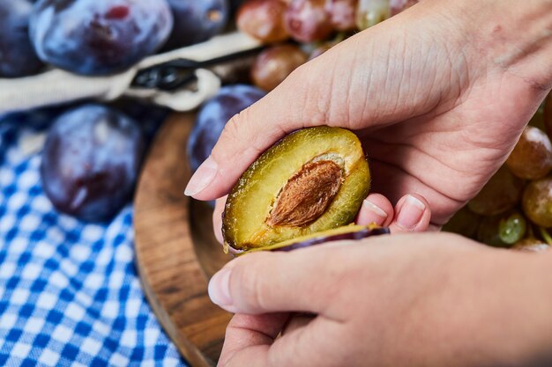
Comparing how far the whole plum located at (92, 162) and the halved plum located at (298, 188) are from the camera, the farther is the whole plum.
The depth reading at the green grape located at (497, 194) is thirty-three centimetres.
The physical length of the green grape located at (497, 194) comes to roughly two centimetres.
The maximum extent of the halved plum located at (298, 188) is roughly five centimetres.
